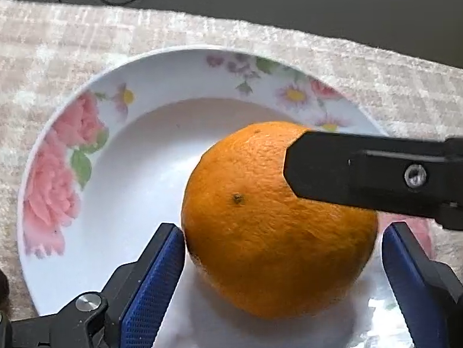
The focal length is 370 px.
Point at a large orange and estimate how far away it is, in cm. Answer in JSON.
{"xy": [277, 254], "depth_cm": 9.8}
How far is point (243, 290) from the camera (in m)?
0.10
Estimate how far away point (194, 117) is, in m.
0.18
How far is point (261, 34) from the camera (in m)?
0.27
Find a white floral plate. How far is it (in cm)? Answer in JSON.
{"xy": [109, 165], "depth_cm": 14.6}
